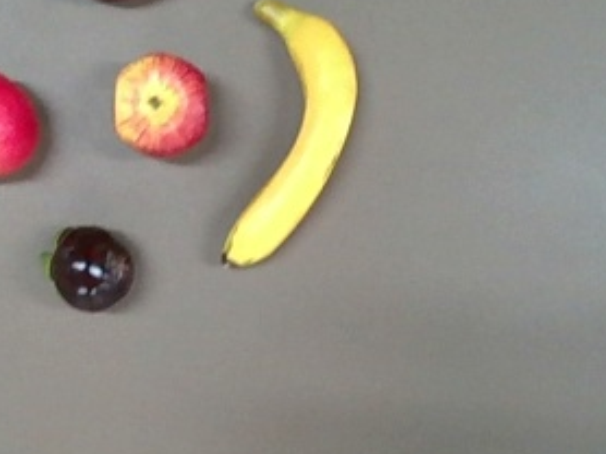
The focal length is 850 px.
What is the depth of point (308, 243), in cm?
63.0
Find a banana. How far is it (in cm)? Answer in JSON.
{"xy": [308, 136], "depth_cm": 58.7}
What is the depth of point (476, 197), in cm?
62.1
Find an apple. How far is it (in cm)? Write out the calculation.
Location: (160, 101)
Endpoints: (162, 55), (162, 156)
Span in the image = 156 − 55 = 101 px
Actual span ≈ 6.6 cm
Depth = focal length × actual span / span in the image = 850 × 6.6 / 101 = 55.5 cm
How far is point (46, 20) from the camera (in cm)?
62.0
